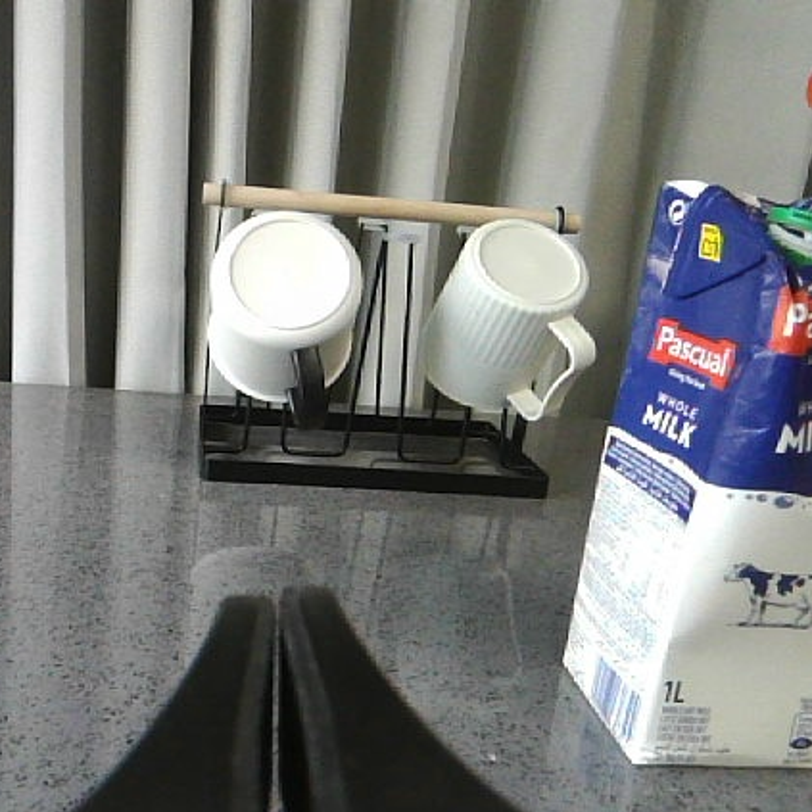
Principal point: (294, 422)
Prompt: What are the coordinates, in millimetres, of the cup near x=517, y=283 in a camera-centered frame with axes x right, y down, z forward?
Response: 127, -79, 540

